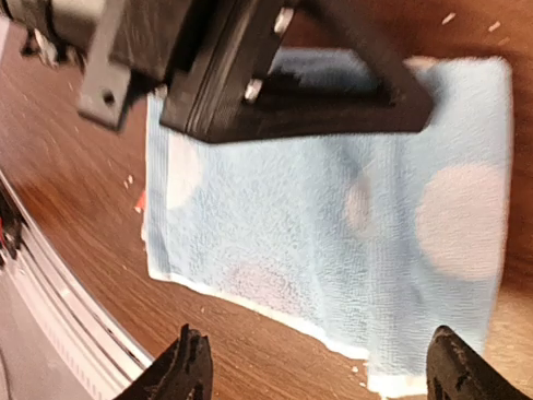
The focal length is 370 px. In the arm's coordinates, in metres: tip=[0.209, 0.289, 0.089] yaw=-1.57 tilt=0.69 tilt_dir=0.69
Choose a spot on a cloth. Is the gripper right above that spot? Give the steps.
Cloth: pixel (363, 240)
Where the gripper would land: (382, 295)
Error right in the picture ~ -0.009 m
Error up in the picture ~ 0.022 m
Picture right, in the arm's axes = (cos(yaw), sin(yaw)) = (cos(-1.57), sin(-1.57)) = (0.001, -1.000)
Picture up, in the arm's axes = (-sin(yaw), cos(yaw)) = (1.000, 0.001)
Move = error right * picture right + error up * picture up = -0.009 * (0.001, -1.000) + 0.022 * (1.000, 0.001) = (0.022, 0.009) m
Goal = tip + move = (0.209, 0.289) + (0.022, 0.009) = (0.231, 0.298) m
Distance to move = sqrt(0.022**2 + 0.009**2) = 0.024 m
Lined up (within 0.02 m)? 0.024 >= 0.02, so no
